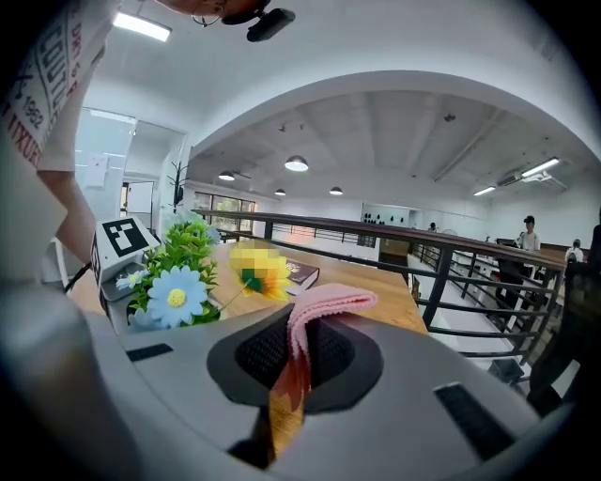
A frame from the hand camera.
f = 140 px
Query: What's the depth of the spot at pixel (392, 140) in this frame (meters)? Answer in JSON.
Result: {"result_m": 3.187}
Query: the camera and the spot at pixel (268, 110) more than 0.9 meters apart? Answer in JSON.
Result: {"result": true}
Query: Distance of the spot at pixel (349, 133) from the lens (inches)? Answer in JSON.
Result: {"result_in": 132.5}
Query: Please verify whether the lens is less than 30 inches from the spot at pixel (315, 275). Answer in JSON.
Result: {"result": true}
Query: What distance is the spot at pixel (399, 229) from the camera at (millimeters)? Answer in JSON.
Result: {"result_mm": 709}
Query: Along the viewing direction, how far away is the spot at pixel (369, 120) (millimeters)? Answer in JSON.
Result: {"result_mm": 2688}
